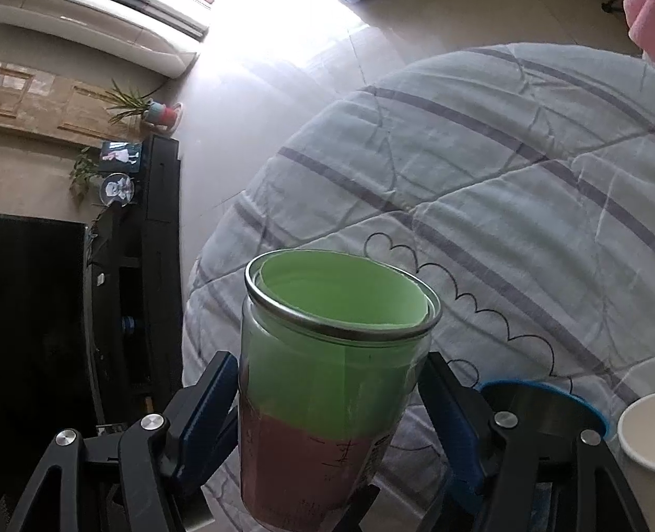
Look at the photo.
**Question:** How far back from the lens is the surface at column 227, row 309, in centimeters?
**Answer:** Looks like 24.1 cm.

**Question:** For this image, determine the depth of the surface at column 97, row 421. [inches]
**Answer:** Its depth is about 44.5 in.

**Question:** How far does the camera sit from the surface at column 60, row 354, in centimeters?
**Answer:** Roughly 108.2 cm.

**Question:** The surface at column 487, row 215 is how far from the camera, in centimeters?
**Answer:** Maybe 14.6 cm.

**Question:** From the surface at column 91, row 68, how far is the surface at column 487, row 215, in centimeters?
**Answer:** That's roughly 250.4 cm.

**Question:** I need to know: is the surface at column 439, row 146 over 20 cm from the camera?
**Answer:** no

